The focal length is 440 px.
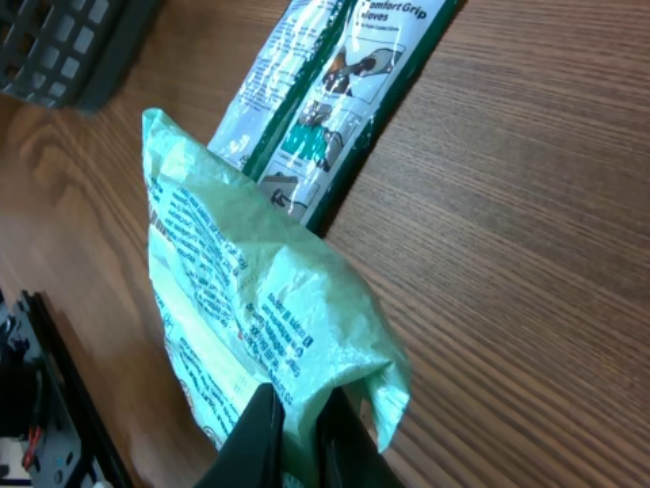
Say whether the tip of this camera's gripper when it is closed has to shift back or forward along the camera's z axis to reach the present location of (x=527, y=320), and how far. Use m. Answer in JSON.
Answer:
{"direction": "forward", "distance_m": 0.100}

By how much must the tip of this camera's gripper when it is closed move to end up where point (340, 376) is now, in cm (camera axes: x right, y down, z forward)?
(0.8, -1.1, -1.5)

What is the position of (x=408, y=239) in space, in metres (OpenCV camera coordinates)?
(0.044, -0.003, 0.237)

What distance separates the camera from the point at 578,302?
186mm

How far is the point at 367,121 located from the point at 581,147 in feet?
0.367

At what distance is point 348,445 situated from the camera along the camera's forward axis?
0.216ft

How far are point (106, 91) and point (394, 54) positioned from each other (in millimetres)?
389

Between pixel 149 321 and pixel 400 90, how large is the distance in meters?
0.257

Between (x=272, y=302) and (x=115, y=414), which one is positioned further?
(x=115, y=414)

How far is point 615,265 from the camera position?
182mm

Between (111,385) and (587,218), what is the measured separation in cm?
35.7

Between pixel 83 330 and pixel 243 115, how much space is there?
258mm

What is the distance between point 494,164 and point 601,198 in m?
0.049

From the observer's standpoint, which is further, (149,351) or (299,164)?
(149,351)

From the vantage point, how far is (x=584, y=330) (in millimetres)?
182

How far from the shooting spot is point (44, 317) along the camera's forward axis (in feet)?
1.453

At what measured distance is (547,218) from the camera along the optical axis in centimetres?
20.1

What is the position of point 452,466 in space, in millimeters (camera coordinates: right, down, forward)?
(56, 98, 196)

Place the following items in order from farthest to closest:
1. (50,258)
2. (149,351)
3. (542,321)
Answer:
1. (50,258)
2. (149,351)
3. (542,321)

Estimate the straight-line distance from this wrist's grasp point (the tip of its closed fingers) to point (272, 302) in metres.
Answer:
0.023

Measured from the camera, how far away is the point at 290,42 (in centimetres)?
31.6

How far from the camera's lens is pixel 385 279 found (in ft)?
0.782

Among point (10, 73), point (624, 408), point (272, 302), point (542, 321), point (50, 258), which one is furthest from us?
point (50, 258)

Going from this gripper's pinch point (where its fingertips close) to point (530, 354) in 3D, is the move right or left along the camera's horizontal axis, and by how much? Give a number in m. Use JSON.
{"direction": "right", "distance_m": 0.092}

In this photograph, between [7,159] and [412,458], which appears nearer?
[412,458]

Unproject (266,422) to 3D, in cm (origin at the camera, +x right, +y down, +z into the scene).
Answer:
(-1.0, 3.0, 7.3)

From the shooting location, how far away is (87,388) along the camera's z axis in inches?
14.78
